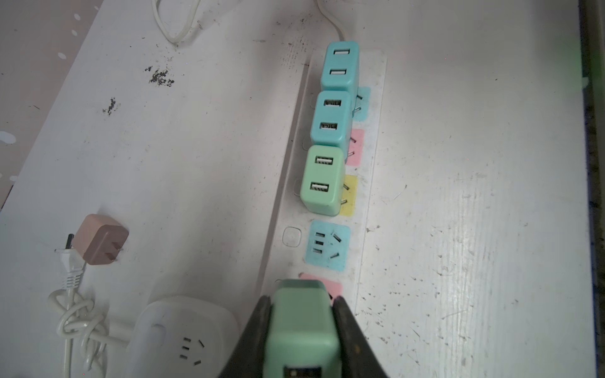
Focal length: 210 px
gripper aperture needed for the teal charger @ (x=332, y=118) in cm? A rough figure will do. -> 3 cm
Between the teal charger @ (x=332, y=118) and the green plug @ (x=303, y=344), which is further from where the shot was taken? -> The teal charger
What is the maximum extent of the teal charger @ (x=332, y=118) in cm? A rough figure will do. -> 4 cm
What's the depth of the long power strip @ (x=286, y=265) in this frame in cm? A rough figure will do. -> 18 cm
